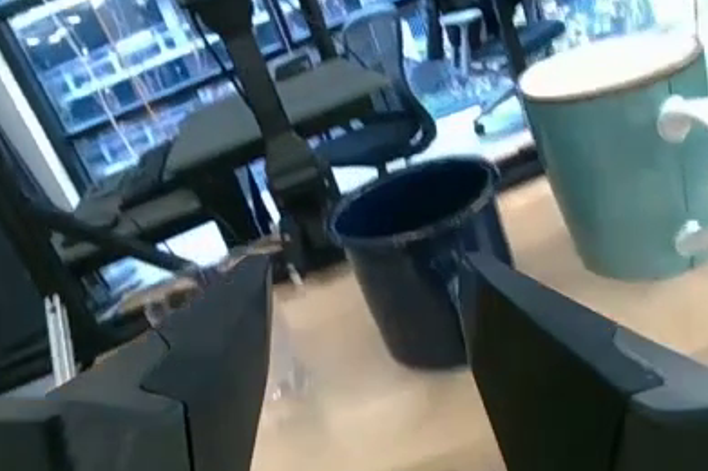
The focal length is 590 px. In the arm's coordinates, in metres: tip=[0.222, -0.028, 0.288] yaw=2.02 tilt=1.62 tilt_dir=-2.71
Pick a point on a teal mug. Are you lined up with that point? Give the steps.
Teal mug: pixel (629, 122)
Going straight down, the gripper lands: below the image
Error right in the image ≈ 0.133 m
Error up in the image ≈ 0.187 m
Image right, in the arm's axes = (cos(yaw), sin(yaw)) = (cos(2.02), sin(2.02)) = (-0.434, 0.901)
Image up, in the arm's axes = (-sin(yaw), cos(yaw)) = (-0.901, -0.434)
Move = error right * image right + error up * image up = 0.133 * (-0.434, 0.901) + 0.187 * (-0.901, -0.434) = (-0.226, 0.039) m
Target = tip + move = (0.222, -0.028) + (-0.226, 0.039) = (-0.004, 0.011) m
Distance to move = sqrt((-0.226)^2 + 0.039^2) = 0.229 m
Lined up (within 0.02 m)? 0.229 >= 0.02, so no
